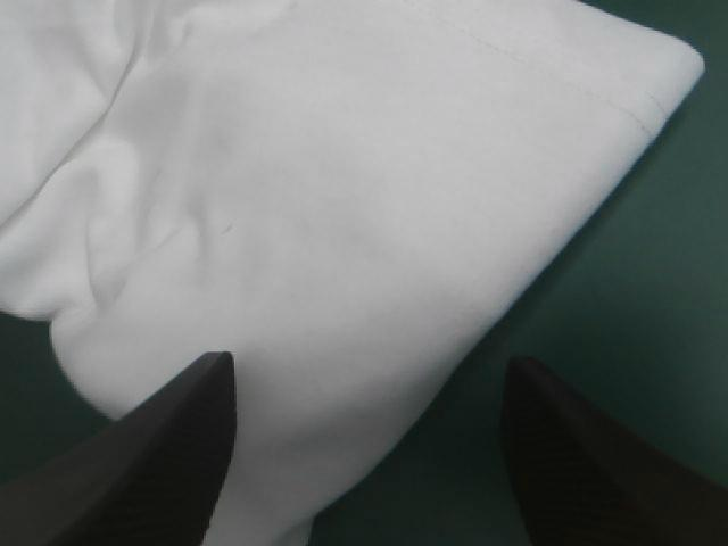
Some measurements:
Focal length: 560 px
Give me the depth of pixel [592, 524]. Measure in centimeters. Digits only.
8.0
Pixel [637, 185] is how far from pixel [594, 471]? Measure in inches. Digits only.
3.8
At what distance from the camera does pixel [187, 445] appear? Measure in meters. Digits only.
0.094
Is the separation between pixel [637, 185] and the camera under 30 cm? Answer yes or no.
yes
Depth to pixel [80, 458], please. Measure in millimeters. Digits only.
78
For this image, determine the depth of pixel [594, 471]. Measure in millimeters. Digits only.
80
